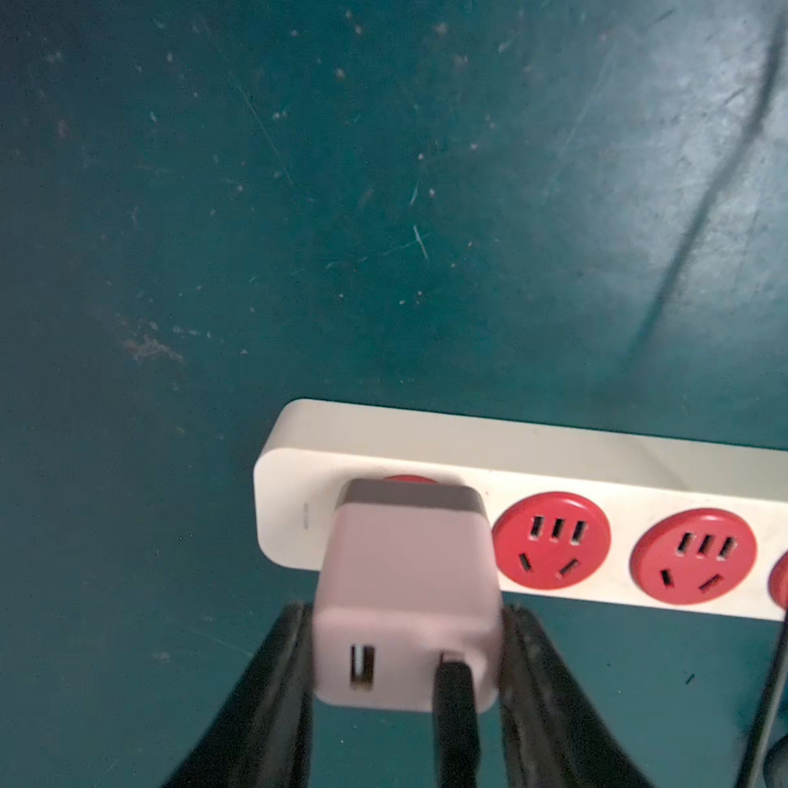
Q1. Do you know how far the fingertips are from the pink plug adapter near x=406, y=611? I need it in cm.
A1. The gap between the jaw tips and the pink plug adapter near x=406, y=611 is about 1.2 cm.

